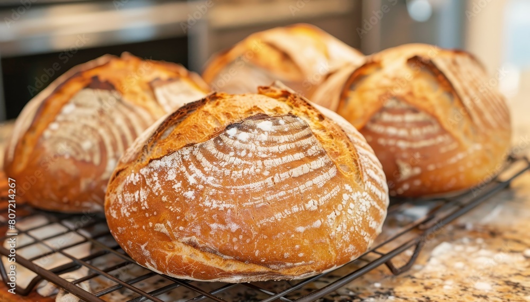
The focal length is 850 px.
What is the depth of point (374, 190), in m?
0.67
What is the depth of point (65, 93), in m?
0.77
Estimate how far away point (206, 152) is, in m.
0.64
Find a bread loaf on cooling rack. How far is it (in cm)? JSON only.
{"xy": [247, 190], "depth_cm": 62.7}
